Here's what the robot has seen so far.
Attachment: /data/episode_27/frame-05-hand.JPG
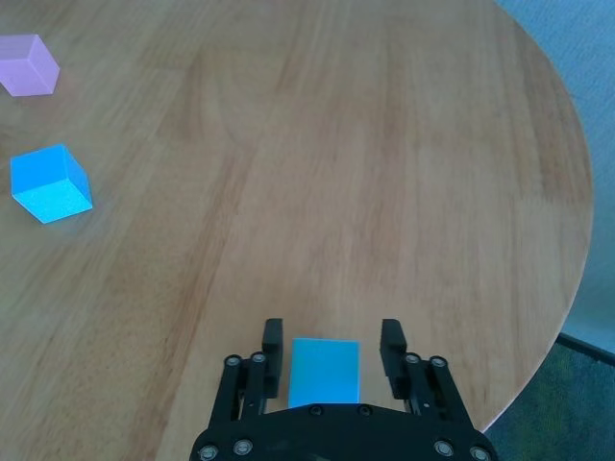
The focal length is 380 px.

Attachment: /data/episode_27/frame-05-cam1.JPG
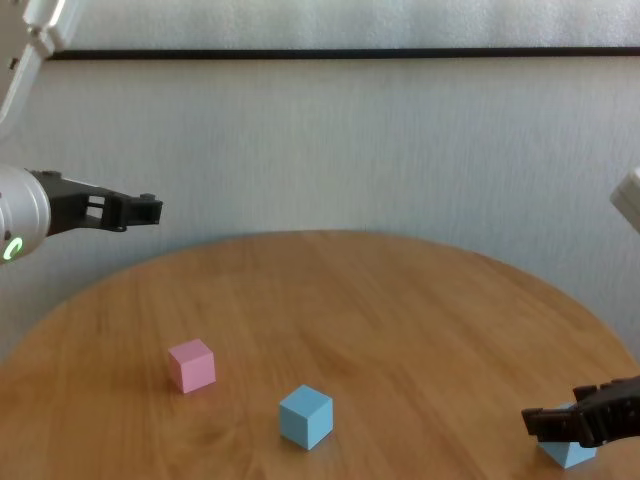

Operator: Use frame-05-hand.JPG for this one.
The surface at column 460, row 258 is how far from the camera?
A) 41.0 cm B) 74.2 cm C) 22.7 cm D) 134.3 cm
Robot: C
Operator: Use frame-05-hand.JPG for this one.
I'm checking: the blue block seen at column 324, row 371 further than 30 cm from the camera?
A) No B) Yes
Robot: A
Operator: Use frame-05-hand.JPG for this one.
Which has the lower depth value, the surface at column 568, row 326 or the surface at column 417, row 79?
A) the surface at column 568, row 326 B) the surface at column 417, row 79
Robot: B
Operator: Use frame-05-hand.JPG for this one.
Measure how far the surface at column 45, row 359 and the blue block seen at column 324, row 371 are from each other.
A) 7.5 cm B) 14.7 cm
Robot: B
